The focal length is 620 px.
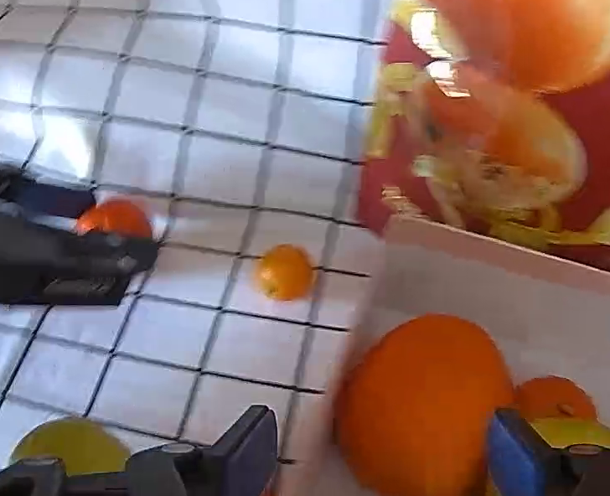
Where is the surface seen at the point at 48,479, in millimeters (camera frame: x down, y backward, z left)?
(34, -83, 39)

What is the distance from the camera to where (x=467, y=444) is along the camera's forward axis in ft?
0.709

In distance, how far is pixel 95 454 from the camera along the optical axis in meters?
0.213

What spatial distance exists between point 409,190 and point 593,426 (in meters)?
0.155

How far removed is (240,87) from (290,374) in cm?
17.2

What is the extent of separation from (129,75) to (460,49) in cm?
19.6

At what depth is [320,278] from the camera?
0.348 meters

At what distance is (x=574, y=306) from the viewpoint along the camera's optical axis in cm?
27.4

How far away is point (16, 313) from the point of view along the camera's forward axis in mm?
324

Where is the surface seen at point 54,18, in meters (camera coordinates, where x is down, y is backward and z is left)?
(-0.148, -0.364, 0.166)

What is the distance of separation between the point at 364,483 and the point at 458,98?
0.172 meters

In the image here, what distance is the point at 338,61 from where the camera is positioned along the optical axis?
1.192 feet

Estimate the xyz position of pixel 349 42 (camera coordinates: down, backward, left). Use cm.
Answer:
(-12.1, -35.3, -2.4)

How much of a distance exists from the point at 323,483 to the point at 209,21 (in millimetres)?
273

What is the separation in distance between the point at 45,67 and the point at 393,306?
0.250 meters

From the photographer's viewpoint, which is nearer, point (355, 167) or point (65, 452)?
point (65, 452)

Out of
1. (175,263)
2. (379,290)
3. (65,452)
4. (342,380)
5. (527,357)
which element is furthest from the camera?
(175,263)

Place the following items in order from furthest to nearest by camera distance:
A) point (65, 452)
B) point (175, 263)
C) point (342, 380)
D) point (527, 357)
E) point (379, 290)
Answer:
point (175, 263) → point (527, 357) → point (379, 290) → point (342, 380) → point (65, 452)

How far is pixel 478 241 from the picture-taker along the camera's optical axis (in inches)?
10.81

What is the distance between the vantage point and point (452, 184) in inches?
11.61

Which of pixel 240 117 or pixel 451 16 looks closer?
pixel 451 16

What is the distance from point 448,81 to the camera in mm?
270
